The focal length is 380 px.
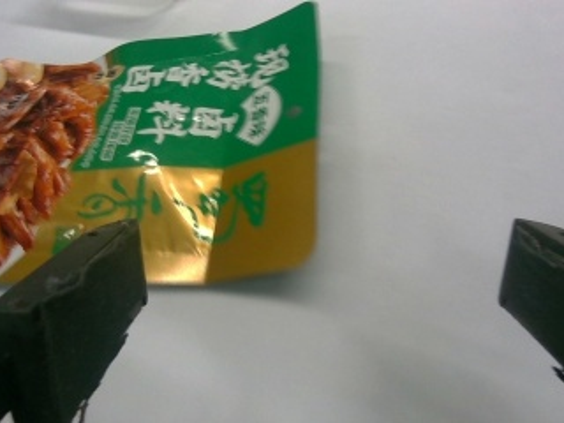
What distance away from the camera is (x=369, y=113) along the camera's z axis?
0.694 feet

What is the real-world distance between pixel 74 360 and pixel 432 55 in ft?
0.78

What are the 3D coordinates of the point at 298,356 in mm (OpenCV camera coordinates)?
(7, 56, 148)

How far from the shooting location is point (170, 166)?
0.639 feet

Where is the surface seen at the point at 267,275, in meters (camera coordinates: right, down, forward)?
(-0.006, 0.028, 0.168)

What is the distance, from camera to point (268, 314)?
15.9cm

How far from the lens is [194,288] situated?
0.559ft

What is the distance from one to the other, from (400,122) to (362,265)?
8.6 centimetres

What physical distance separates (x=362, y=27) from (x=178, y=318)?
8.53 inches

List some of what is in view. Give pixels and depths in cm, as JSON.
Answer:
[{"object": "pouch", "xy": [180, 166], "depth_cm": 19.4}]

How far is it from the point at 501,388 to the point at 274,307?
0.288 ft

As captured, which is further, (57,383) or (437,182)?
(437,182)

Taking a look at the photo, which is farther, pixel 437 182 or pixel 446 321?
pixel 437 182

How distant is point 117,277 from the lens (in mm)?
79

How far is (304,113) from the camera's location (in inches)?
7.24

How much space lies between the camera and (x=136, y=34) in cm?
30.1

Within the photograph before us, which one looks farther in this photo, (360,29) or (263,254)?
(360,29)

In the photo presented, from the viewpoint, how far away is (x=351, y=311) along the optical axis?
154 mm
